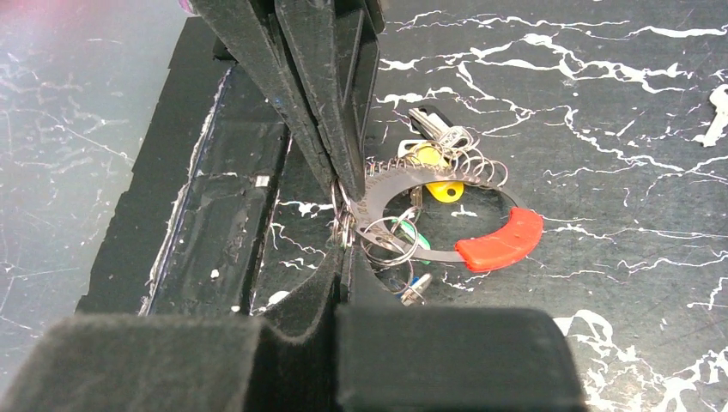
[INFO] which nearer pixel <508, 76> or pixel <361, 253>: Pixel <361, 253>
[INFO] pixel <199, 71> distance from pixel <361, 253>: 11.1 inches
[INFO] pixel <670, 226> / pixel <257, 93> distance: 12.2 inches
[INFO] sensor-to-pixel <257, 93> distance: 12.4 inches
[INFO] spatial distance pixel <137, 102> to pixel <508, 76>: 12.3 inches
